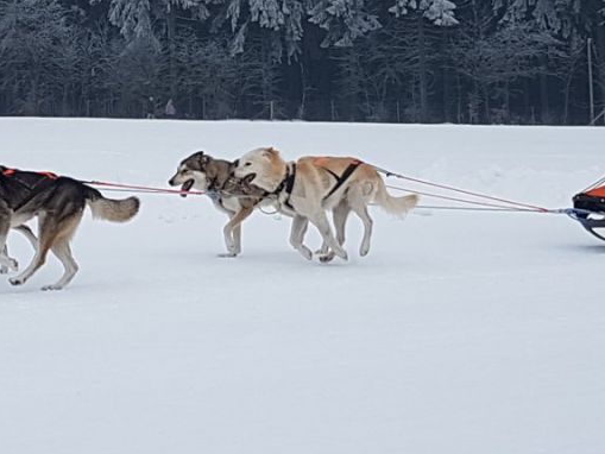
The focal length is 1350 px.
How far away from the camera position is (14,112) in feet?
159

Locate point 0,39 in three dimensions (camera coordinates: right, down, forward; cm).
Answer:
(-1104, -689, 4845)

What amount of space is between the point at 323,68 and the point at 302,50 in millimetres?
1509

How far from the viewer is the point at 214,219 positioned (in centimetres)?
1349

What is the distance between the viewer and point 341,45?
164 feet

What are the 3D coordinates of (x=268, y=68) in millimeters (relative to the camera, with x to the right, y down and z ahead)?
(-1293, -5958, 50872)

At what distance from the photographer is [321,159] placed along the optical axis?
1049 cm

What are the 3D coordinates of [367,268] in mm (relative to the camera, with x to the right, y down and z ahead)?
(450, 288, 9831)

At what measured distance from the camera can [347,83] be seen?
51.7m

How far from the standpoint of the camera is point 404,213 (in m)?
11.1

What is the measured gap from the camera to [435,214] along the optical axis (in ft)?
47.3

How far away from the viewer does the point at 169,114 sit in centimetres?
4638

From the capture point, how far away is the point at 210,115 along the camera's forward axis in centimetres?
4794
